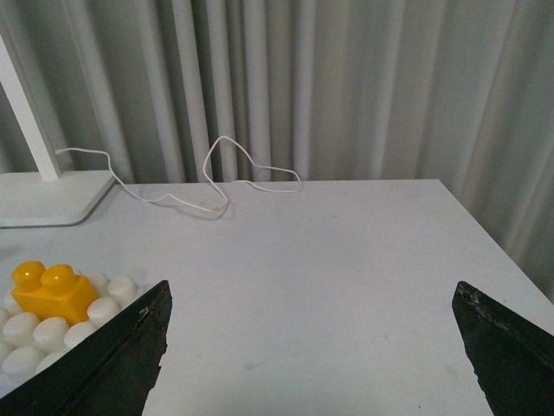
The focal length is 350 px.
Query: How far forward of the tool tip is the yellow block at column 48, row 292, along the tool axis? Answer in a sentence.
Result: The fingertips would draw level with the yellow block at column 48, row 292 after a forward move of 6.0 inches.
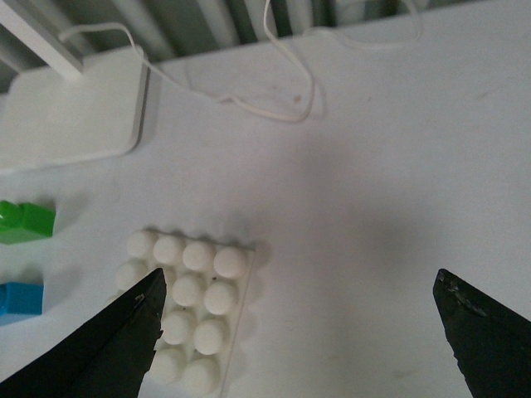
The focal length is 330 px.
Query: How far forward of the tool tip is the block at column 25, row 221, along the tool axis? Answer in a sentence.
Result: The fingertips would draw level with the block at column 25, row 221 after a forward move of 8.5 inches.
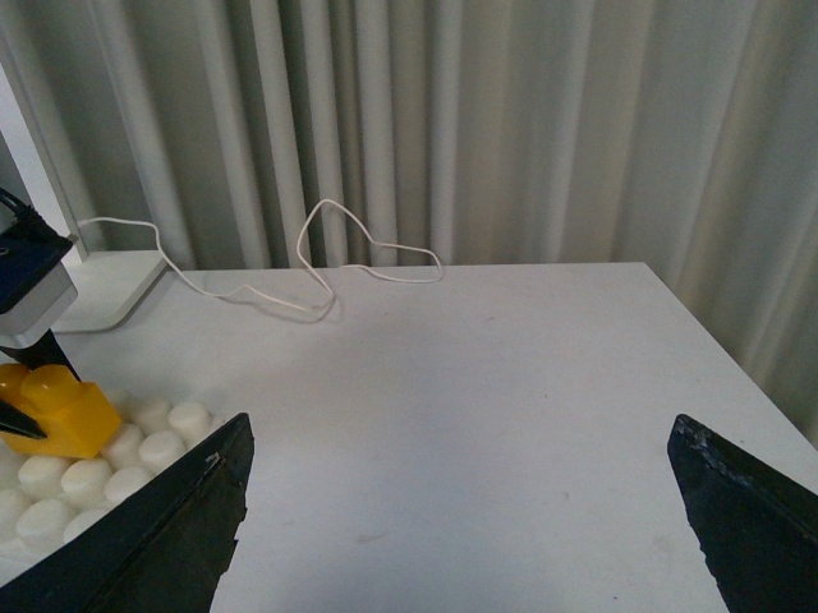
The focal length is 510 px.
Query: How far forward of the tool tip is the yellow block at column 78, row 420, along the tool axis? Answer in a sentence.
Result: The fingertips would draw level with the yellow block at column 78, row 420 after a forward move of 6.0 inches.
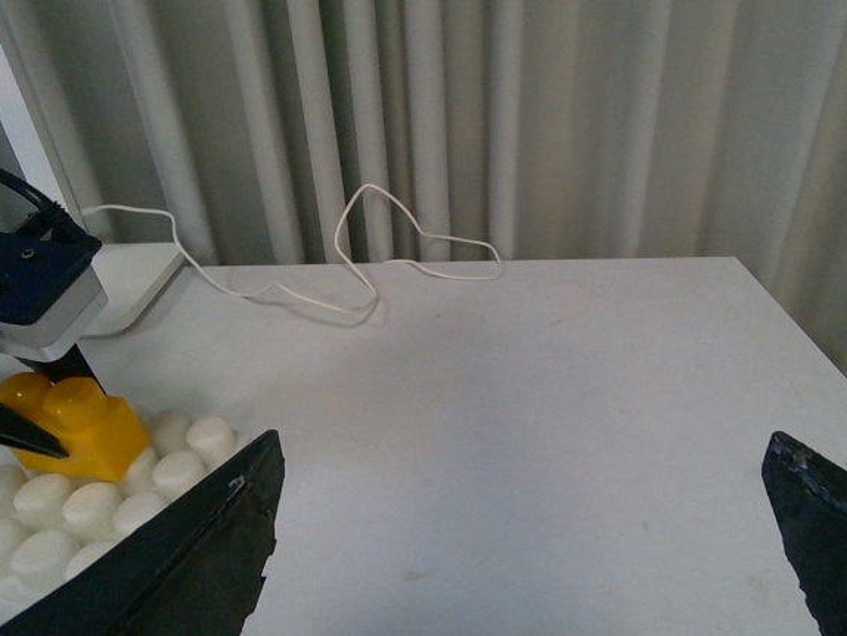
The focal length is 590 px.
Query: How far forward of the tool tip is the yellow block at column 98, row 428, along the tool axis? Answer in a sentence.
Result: The fingertips would draw level with the yellow block at column 98, row 428 after a forward move of 6.2 inches.
